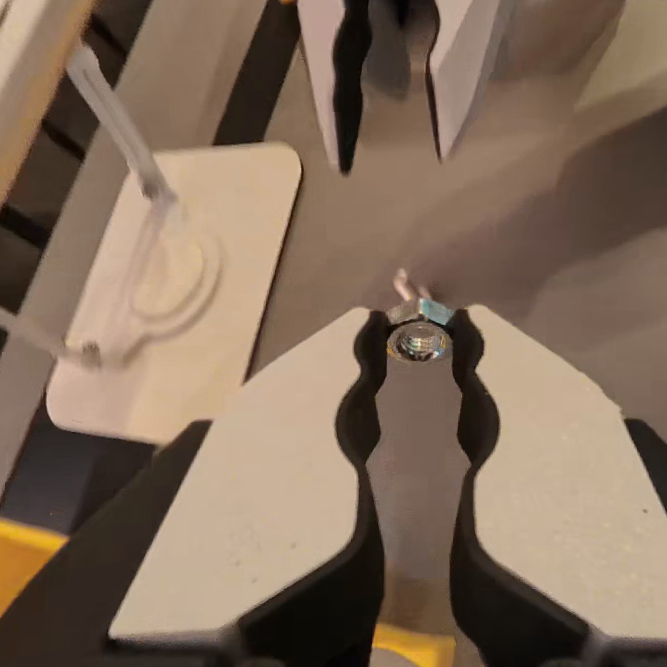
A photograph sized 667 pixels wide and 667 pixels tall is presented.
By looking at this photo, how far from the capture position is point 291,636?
66 mm

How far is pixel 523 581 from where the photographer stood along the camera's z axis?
0.06 metres

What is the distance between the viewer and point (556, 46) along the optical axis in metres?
0.37

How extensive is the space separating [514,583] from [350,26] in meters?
0.19

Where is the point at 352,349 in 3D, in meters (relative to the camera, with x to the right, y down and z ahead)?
(0.005, 0.004, 0.112)

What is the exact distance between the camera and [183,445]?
0.09m

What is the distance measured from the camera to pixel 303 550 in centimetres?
7.2

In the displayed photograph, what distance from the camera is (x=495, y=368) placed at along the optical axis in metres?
0.10

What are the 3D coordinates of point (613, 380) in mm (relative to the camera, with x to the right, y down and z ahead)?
(146, 25, 278)

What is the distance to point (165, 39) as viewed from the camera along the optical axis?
56.9cm

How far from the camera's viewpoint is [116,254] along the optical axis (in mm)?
477

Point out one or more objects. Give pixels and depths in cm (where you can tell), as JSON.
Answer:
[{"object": "silver hex nut", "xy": [418, 344], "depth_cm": 14.0}, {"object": "bolt", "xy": [403, 283]}]
